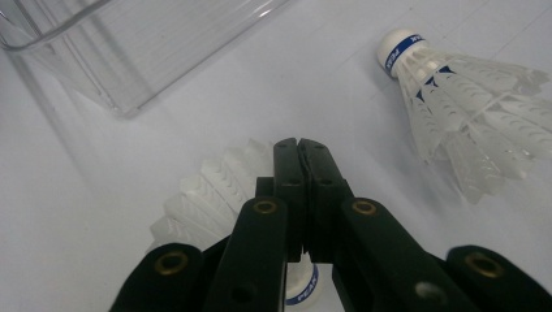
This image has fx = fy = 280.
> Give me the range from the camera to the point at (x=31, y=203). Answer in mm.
Depth: 177 mm.
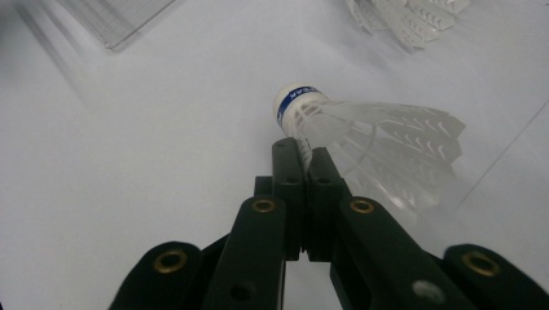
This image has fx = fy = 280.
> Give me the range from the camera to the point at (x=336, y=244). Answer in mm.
Depth: 77 mm.
